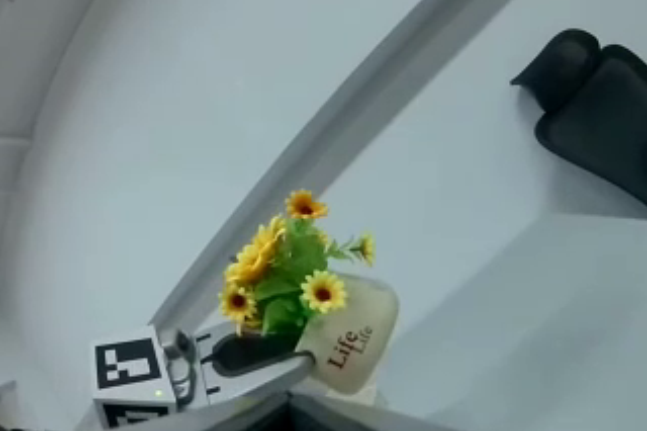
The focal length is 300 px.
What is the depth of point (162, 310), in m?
1.196
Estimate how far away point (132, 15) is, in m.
1.061
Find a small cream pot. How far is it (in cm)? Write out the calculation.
Pixel: (356, 324)
Endpoints: (318, 316), (385, 349)
Size in the image = √((385 - 318)² + (349 - 316)²) = 75 px
True size ≈ 6.8 cm
Depth = focal length × true size / size in the image = 300 × 6.8 / 75 = 27.2 cm
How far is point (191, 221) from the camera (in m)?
1.052
